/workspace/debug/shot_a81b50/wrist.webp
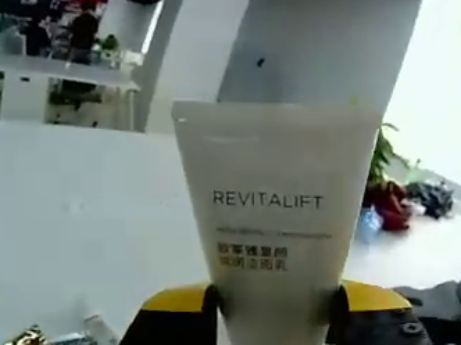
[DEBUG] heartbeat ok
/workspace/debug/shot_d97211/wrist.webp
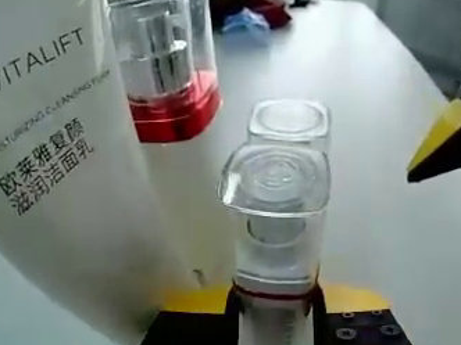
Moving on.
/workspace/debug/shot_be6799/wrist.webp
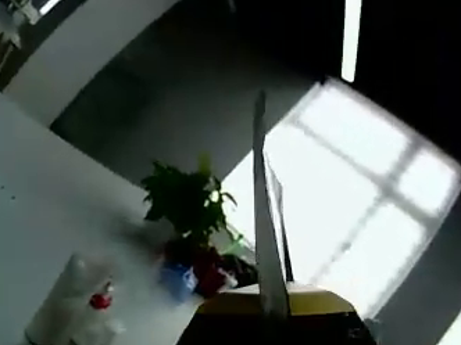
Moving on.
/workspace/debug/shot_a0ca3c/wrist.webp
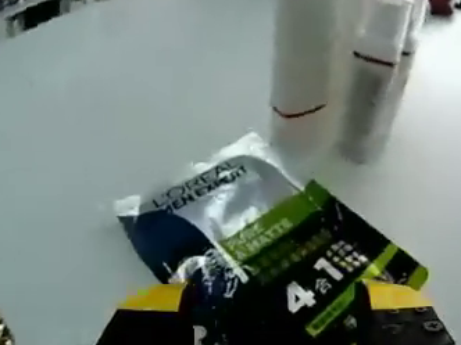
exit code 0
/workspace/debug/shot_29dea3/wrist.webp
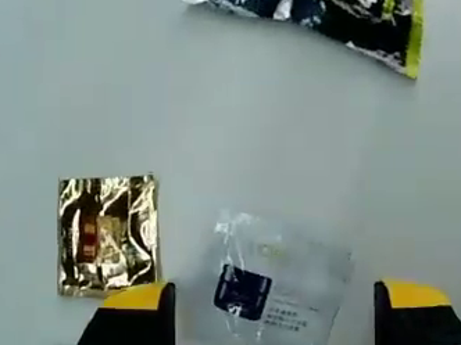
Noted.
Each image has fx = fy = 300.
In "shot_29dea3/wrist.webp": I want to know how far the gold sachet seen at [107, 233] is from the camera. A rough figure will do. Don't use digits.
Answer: fourteen centimetres
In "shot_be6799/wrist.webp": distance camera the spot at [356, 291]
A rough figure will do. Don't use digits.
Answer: two hundred centimetres
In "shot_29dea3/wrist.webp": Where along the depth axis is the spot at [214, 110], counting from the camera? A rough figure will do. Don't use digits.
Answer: fifteen centimetres
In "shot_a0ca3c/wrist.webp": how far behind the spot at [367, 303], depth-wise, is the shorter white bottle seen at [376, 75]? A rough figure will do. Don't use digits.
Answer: six centimetres
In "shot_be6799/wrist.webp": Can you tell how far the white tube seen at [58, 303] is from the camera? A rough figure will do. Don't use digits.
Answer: twenty-five centimetres
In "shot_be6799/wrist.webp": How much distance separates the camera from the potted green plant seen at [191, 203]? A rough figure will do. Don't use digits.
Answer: one hundred four centimetres
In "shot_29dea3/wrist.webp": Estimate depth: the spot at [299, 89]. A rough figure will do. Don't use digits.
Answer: fifteen centimetres
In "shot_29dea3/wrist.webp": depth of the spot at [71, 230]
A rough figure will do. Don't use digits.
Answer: fourteen centimetres
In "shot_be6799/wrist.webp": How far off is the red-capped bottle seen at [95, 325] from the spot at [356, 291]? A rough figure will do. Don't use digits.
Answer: two hundred nineteen centimetres
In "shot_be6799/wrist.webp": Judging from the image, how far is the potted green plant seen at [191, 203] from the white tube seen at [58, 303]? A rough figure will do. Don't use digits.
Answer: seventy-nine centimetres
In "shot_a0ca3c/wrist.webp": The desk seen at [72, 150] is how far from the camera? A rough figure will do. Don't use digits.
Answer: twenty-three centimetres
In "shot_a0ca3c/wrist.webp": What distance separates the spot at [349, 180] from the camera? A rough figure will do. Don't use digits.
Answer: nineteen centimetres
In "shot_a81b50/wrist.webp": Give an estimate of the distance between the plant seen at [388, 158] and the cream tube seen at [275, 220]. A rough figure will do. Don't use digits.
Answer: one hundred one centimetres
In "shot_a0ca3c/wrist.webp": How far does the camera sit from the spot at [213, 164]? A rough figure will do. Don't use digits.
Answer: twenty-one centimetres
